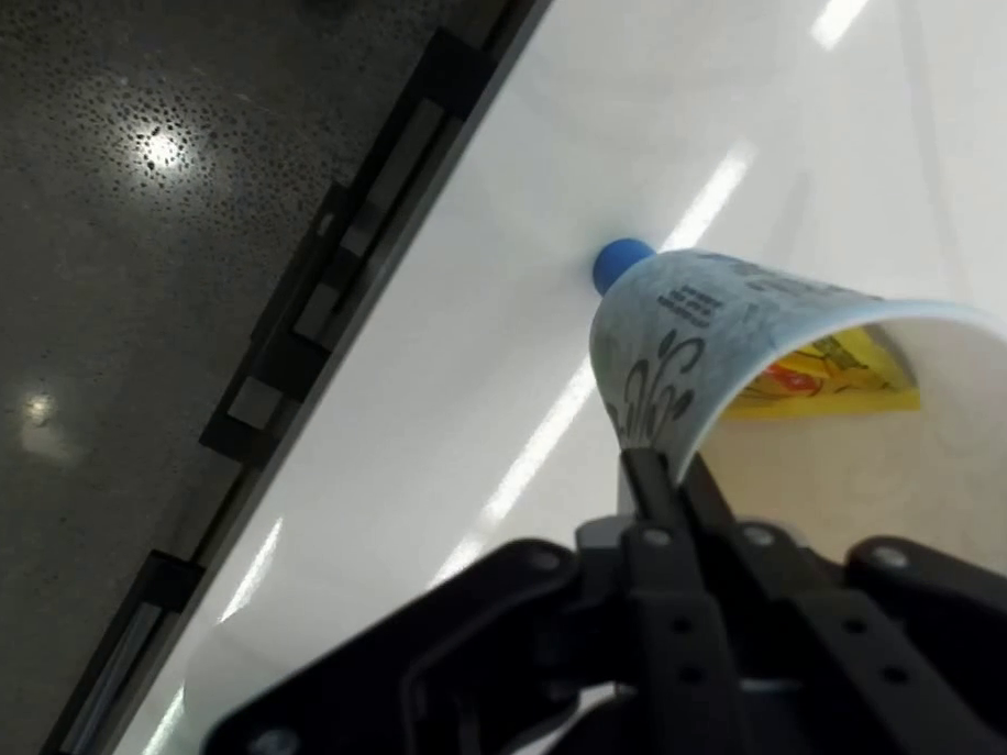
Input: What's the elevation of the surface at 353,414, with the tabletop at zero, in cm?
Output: 0.0
